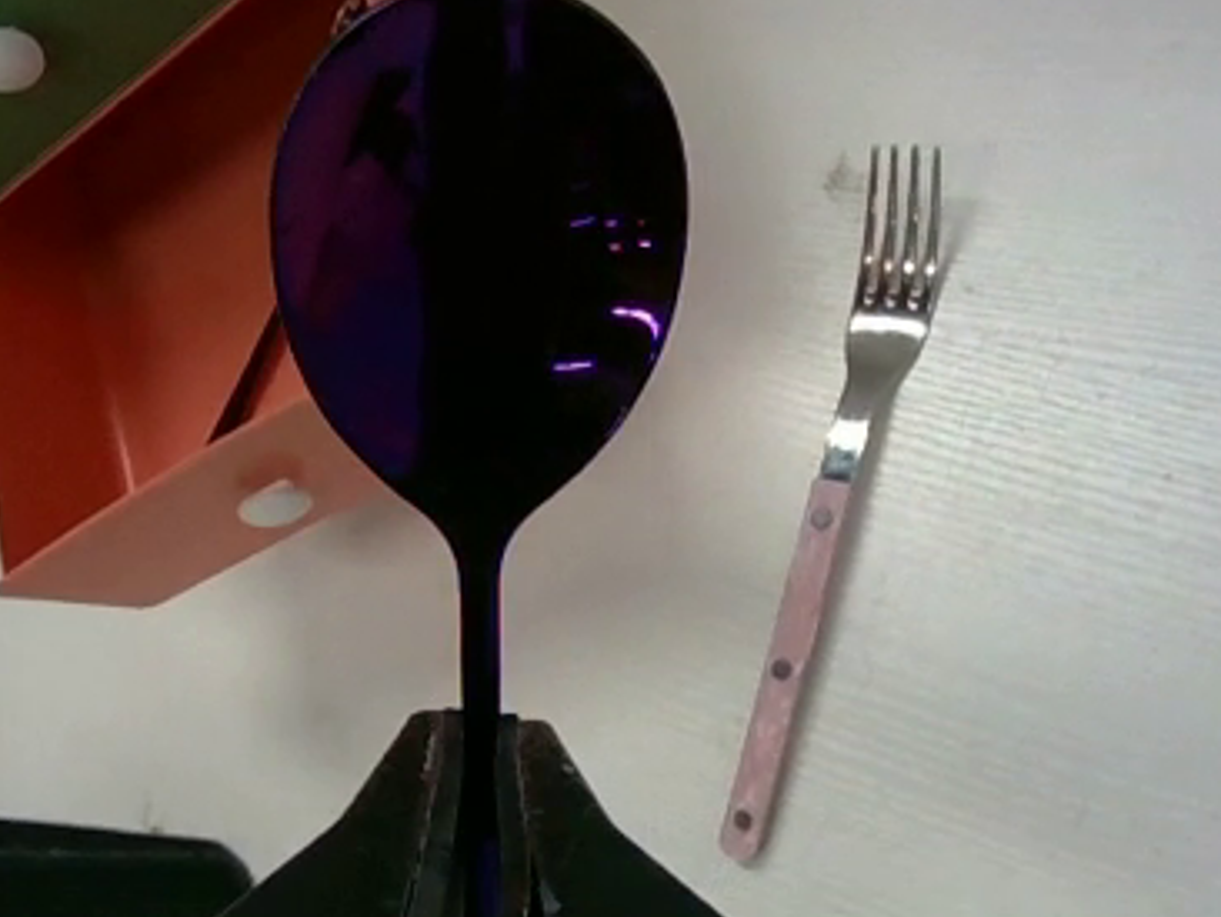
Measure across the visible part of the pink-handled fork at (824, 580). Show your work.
True size ~ 21.3 cm
Opposite edges: (766, 846), (920, 153)
Size in the image = sqrt((920 - 766)**2 + (846 - 153)**2) = 710 px
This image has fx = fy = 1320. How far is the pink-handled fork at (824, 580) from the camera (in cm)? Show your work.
Depth = focal length * true size / size in the image = 1320 * 21.3 / 710 = 39.6 cm
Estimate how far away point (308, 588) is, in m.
0.510
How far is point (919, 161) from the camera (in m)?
0.400
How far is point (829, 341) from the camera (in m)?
0.406
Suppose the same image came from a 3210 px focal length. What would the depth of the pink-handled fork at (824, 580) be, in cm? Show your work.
Depth = focal length * true size / size in the image = 3210 * 21.3 / 710 = 96.3 cm
